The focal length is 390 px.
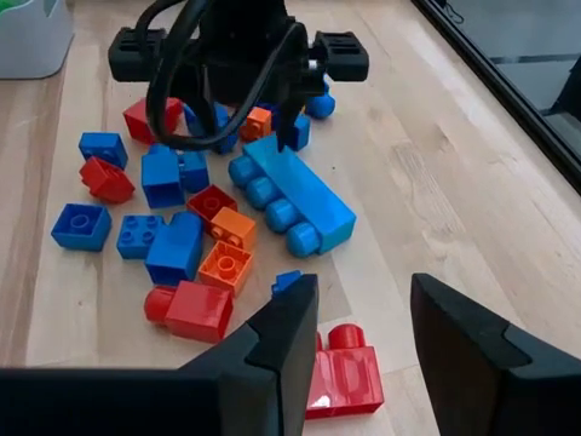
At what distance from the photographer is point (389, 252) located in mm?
353

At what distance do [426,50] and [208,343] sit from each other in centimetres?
52.0

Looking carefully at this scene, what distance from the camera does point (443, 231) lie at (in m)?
0.370

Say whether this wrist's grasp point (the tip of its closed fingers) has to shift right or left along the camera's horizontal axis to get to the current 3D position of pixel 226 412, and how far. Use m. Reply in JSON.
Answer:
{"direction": "left", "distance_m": 0.027}

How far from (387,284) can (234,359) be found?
288 mm

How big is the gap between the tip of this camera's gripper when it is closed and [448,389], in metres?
0.037

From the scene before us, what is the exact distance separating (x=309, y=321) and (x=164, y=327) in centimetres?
24.7

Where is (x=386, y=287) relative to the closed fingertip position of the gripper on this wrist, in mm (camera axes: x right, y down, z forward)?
(62, 41, 223)

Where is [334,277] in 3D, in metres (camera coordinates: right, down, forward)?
(0.039, 0.051, 0.335)

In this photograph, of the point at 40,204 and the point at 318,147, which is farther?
the point at 318,147

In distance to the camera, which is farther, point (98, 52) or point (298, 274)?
point (98, 52)

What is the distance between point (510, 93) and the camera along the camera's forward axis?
49.2cm

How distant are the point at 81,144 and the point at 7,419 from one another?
1.244 feet

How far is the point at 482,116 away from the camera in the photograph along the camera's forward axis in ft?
1.589

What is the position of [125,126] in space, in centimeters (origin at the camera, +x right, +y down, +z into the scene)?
(-17.6, -9.8, 43.9)

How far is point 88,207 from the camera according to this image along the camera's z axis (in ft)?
1.114

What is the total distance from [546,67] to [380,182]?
244.7 cm

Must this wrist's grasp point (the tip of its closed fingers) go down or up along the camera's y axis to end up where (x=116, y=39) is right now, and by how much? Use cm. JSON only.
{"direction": "up", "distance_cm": 14.6}

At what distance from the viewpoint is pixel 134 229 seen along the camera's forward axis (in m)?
0.335

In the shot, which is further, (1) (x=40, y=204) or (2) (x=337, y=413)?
(1) (x=40, y=204)

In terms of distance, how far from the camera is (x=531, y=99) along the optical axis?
77.82 inches

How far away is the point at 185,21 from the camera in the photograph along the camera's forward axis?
0.205 m

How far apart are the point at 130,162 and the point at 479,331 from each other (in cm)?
39.4

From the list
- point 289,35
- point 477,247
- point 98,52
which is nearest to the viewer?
point 289,35

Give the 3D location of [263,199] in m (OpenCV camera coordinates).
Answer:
(-0.024, -0.017, 0.361)

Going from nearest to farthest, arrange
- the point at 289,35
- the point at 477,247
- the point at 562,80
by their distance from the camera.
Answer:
the point at 289,35, the point at 477,247, the point at 562,80

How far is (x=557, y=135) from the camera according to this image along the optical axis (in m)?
0.443
